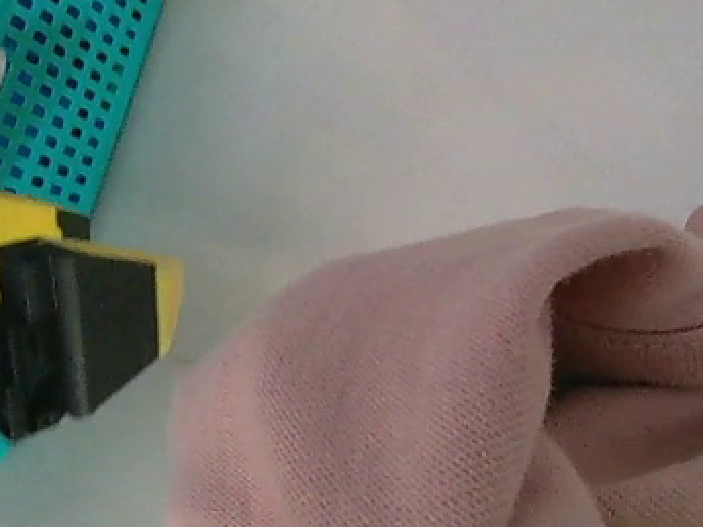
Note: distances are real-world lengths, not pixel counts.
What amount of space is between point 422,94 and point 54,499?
0.892ft

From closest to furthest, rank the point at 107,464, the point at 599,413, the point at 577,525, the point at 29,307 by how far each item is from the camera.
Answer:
the point at 577,525, the point at 599,413, the point at 29,307, the point at 107,464

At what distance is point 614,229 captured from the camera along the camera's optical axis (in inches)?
3.27

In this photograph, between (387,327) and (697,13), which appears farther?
(697,13)

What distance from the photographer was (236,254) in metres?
0.394

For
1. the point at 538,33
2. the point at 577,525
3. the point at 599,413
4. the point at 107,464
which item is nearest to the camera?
the point at 577,525

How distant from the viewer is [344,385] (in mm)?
81

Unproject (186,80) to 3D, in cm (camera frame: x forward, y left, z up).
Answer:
(44.7, 8.7, 9.8)

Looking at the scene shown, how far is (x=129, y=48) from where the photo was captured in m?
0.449

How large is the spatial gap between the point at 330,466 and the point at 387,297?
0.070ft

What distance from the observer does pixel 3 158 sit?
0.391 meters

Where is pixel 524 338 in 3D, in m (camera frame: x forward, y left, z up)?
(0.073, -0.016, -0.007)

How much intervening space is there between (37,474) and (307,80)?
0.245 metres

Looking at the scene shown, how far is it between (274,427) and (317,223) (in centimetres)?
29.1

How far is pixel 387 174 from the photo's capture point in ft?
1.171

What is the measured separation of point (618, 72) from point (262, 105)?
0.179 metres

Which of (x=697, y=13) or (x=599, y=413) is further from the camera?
(x=697, y=13)

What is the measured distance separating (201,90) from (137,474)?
19.9cm

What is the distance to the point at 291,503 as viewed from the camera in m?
0.076

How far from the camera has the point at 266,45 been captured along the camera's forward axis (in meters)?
0.420

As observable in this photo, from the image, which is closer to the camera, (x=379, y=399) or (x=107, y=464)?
(x=379, y=399)

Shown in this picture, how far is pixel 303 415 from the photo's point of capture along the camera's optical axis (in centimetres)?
8.1

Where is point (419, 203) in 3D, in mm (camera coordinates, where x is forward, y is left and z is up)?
(343, -30, 26)
